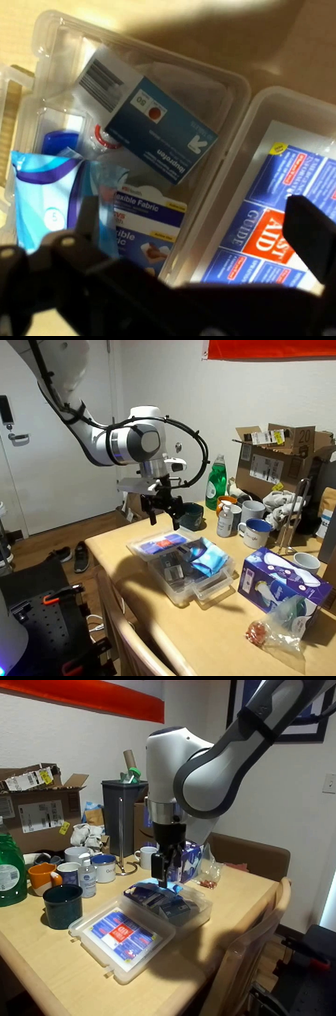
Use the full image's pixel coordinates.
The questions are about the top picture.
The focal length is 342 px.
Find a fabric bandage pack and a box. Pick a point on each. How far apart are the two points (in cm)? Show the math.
Fabric bandage pack: at (146, 229), depth ~ 29.8 cm
Box: at (240, 84), depth ~ 25.2 cm
Gap across the image ~ 13.2 cm
Depth gap = 29.8 - 25.2 = 4.6 cm
Straight-line distance = sqrt(gap across the image**2 + depth gap**2) = sqrt(13.2**2 + 4.6**2) = 14.0 cm
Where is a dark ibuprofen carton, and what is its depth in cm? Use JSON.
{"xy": [163, 128], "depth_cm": 26.1}
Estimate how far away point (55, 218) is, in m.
0.297
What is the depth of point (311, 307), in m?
0.084
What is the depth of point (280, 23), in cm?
27.9
